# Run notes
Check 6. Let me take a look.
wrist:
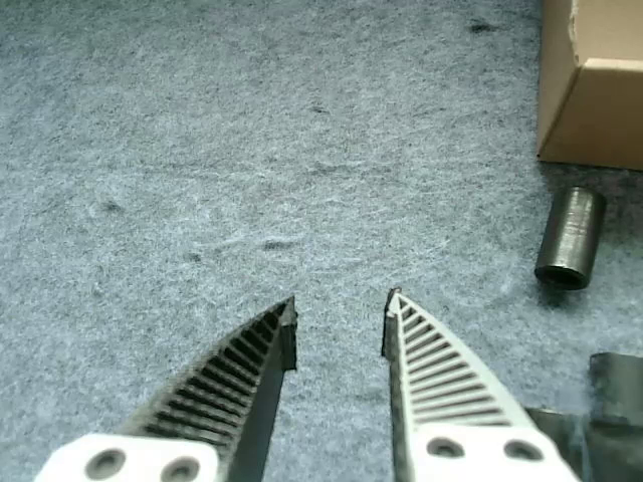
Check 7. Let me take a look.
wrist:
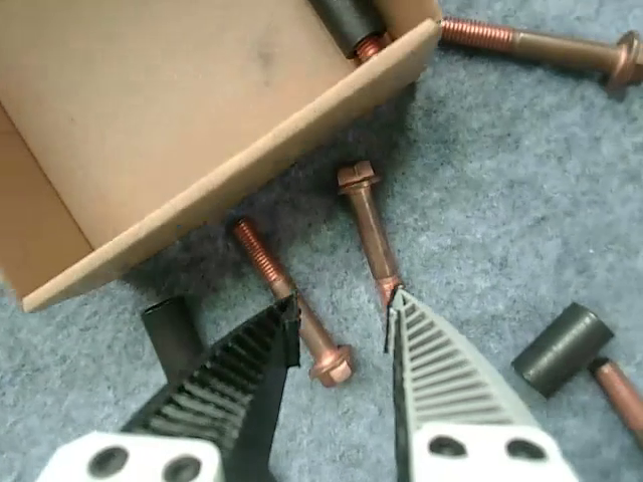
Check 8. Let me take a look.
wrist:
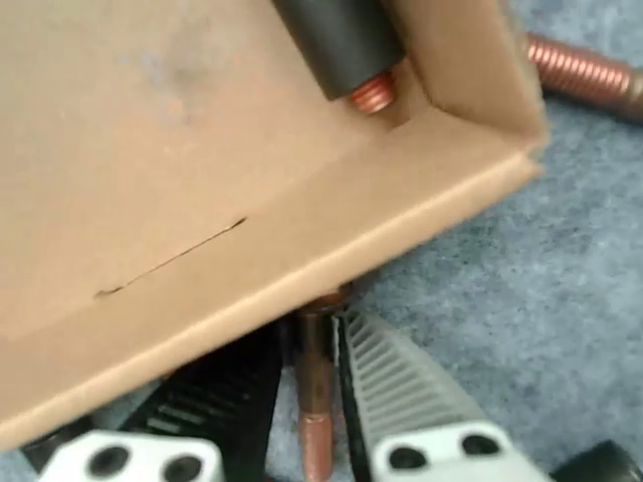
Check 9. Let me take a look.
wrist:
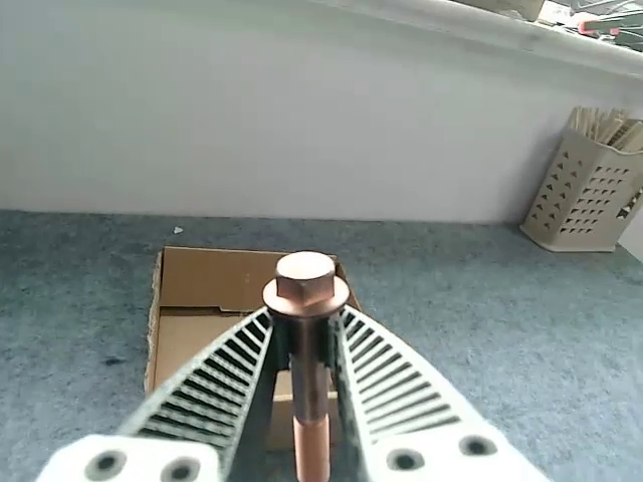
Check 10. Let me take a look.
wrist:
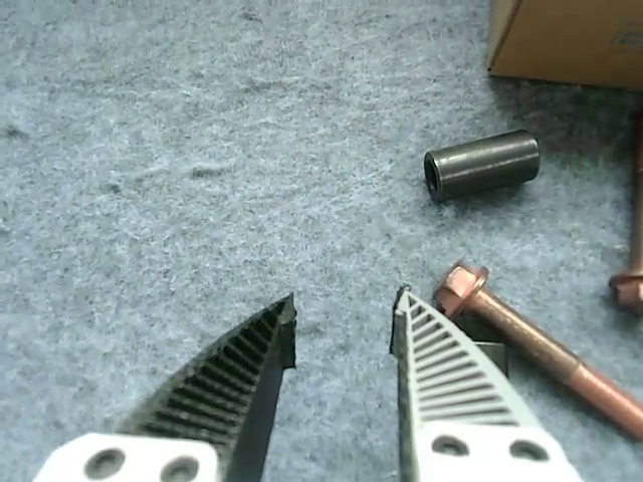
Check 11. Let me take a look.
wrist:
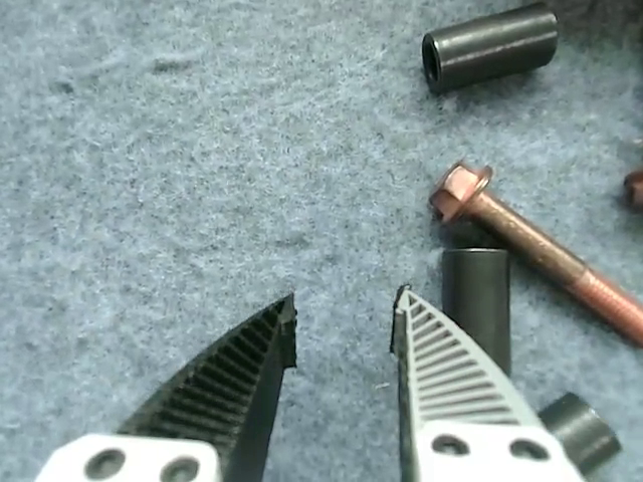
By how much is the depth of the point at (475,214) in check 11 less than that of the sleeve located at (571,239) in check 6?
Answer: 1.2 inches
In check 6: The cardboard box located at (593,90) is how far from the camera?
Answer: about 5.8 inches
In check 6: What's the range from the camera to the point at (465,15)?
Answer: about 9.1 inches
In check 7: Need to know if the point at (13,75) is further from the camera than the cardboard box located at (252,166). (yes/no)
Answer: yes
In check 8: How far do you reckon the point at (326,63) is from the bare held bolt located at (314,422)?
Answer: about 3.6 inches
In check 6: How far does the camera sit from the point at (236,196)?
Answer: about 8.2 inches
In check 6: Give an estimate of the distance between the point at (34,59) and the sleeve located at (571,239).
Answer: about 12.3 inches
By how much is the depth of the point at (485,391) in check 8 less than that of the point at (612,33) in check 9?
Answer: 18.0 inches
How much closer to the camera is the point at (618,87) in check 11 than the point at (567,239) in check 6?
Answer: 0.8 inches
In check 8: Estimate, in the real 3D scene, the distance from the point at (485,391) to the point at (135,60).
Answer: about 4.9 inches
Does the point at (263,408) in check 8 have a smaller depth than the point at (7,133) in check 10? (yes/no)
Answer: yes
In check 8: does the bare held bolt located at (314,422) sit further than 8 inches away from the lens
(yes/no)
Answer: no
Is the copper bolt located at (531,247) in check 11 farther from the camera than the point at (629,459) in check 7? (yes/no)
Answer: no
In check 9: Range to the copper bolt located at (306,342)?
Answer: about 4.7 inches
